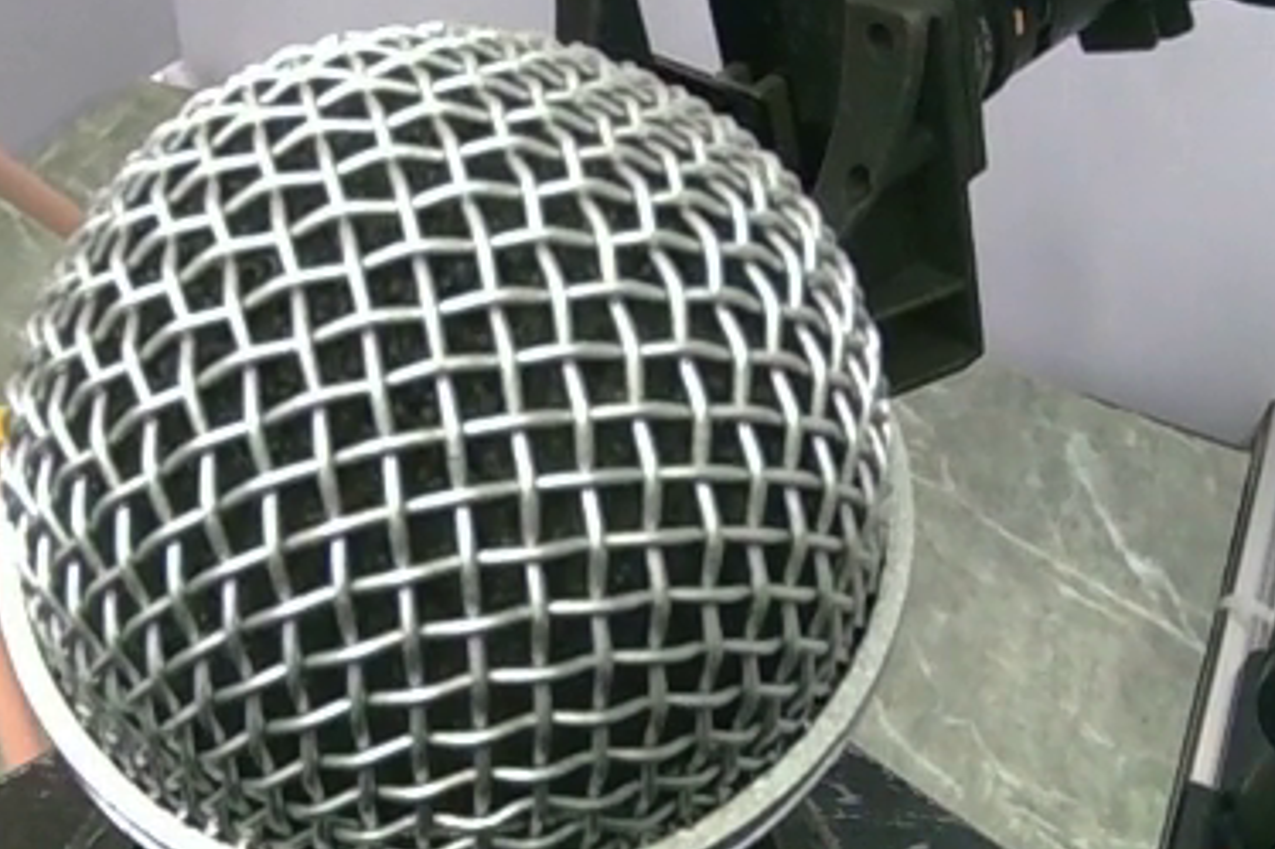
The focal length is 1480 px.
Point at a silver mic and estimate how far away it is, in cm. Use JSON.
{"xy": [448, 451], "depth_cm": 7.2}
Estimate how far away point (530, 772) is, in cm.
7.6
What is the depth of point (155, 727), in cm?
7.8
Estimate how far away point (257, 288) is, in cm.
7.6
